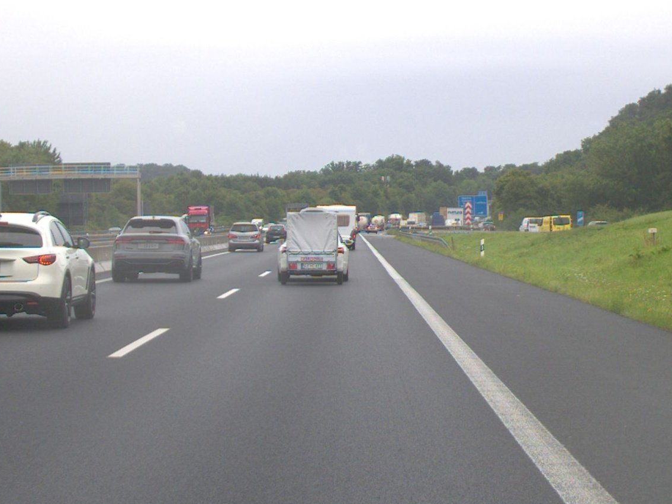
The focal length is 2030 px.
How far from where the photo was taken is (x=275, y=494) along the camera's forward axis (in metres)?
11.3

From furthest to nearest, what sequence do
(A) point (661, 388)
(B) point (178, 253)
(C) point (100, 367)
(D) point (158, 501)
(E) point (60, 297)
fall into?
(B) point (178, 253) → (E) point (60, 297) → (C) point (100, 367) → (A) point (661, 388) → (D) point (158, 501)

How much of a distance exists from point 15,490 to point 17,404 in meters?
5.38

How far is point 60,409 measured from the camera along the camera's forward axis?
53.6 ft

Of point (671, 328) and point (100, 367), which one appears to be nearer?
point (100, 367)

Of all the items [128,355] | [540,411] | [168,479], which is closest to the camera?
[168,479]

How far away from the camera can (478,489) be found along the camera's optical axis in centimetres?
1165

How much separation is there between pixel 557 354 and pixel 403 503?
12.5m

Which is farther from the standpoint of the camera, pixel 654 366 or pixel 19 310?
pixel 19 310

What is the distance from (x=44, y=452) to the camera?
525 inches

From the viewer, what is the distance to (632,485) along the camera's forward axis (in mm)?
11837

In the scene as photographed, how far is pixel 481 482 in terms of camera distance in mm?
11818

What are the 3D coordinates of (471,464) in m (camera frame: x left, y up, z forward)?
(-0.86, -1.34, 12.91)

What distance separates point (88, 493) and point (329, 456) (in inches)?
94.5

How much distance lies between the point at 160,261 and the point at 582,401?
1345 inches

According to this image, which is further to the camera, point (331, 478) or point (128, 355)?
point (128, 355)

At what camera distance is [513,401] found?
17.4 metres

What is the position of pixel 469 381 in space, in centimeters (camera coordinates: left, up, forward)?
(-129, -124, 1956)

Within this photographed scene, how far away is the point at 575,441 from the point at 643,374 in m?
6.39

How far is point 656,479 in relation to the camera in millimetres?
12291

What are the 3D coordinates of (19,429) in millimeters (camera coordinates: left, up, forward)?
(2342, -1306, 15054)

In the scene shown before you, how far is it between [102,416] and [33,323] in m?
13.9

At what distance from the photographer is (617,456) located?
13.2 metres
